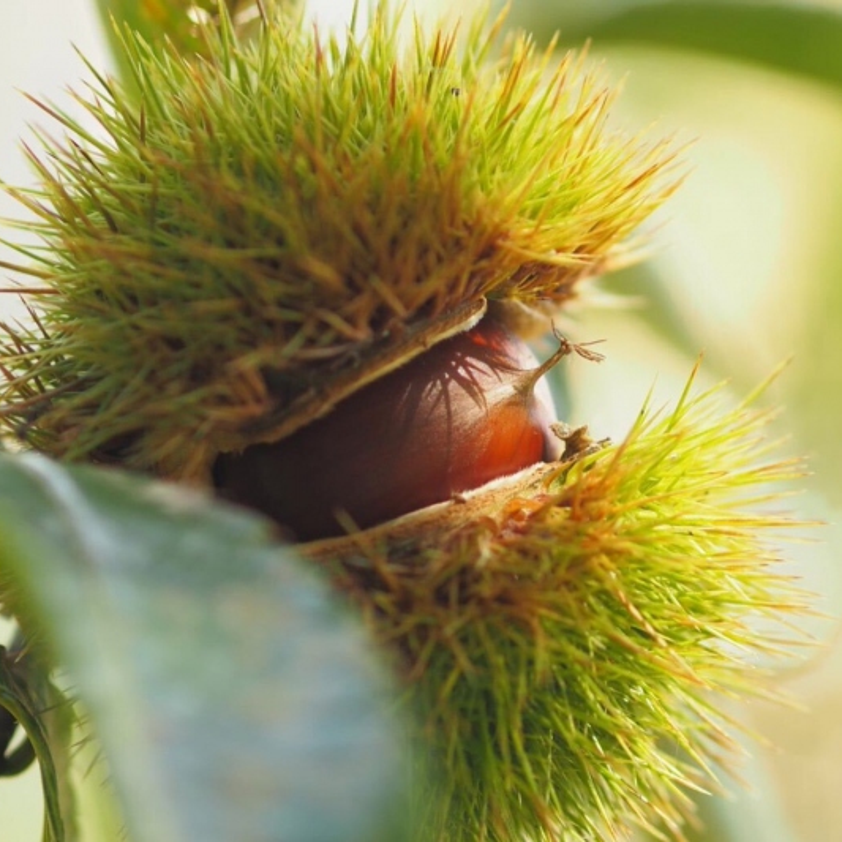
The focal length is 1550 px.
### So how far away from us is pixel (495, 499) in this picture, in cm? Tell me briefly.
Somewhere near 11.8 cm.

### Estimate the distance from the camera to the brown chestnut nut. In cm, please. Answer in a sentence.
The depth is 11.7 cm.

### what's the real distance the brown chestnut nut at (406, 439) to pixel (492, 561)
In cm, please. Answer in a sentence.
I get 1.2 cm.

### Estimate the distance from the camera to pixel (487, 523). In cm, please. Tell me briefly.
11.5 cm or so.

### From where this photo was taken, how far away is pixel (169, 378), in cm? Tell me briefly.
Somewhere near 11.1 cm.

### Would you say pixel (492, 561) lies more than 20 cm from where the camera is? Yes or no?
No.

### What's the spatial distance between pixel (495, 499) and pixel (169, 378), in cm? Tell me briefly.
Around 2.6 cm, point to point.

